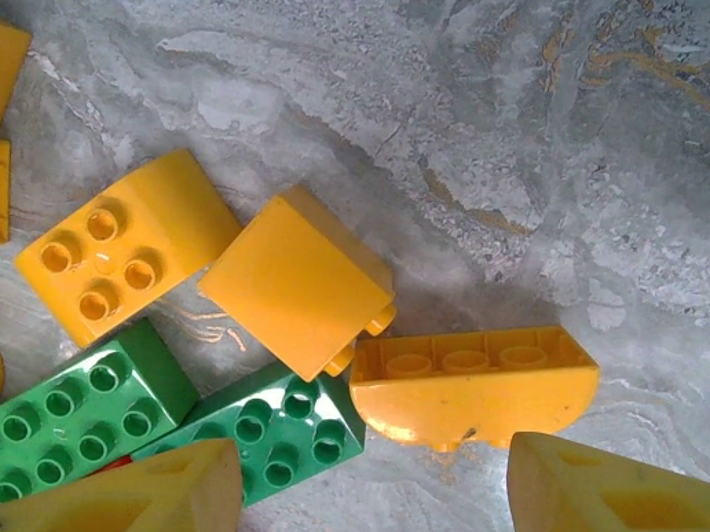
The actual distance between the orange curved lego at column 474, row 384 and the spot at pixel column 486, row 117 is close to 7cm.
The estimated depth of the orange curved lego at column 474, row 384 from the camera is 14cm.
Between the spot at pixel column 347, row 331 and the spot at pixel column 2, row 231, the one that lies farther from the camera is the spot at pixel column 2, row 231.
